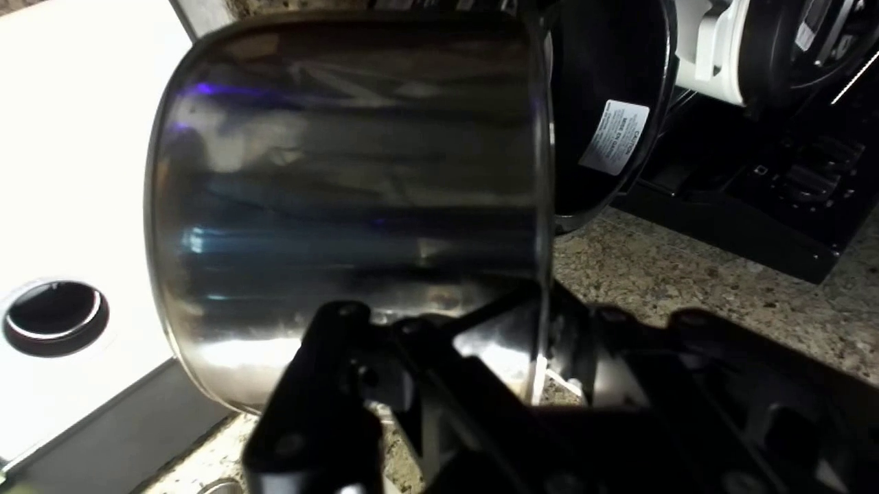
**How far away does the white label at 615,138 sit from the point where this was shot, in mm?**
487 millimetres

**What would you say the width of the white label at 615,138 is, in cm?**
4.1 centimetres

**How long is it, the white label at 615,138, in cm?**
6.9 centimetres

